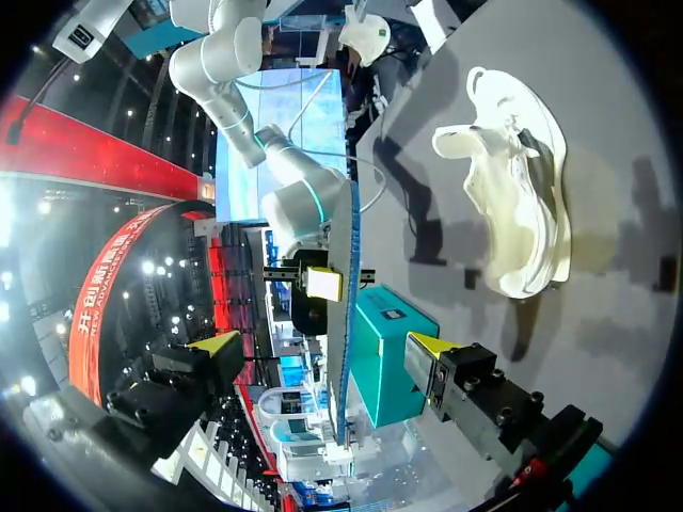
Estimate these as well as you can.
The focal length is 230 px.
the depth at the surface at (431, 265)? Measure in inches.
It's roughly 19.0 in from the lens.
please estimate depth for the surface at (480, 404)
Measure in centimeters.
It's about 4.6 cm away.
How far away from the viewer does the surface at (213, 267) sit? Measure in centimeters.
It's about 616.0 cm away.
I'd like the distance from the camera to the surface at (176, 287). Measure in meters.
Approximately 4.941 m.
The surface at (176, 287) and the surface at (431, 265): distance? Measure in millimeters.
6346 mm
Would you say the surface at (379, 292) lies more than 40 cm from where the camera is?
Yes
